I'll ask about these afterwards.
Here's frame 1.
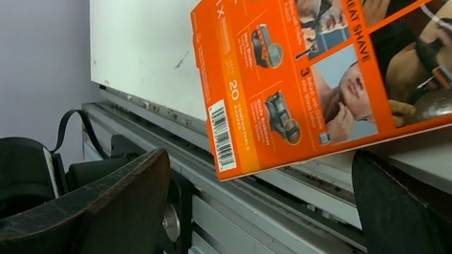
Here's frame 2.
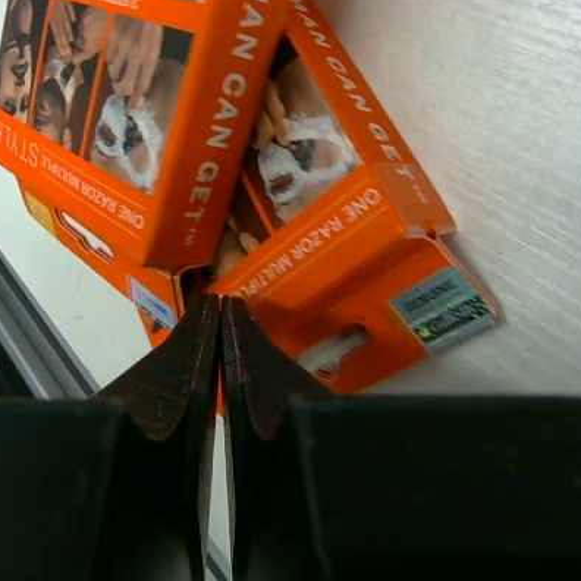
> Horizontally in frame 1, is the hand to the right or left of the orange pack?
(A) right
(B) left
B
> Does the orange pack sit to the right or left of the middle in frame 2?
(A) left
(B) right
A
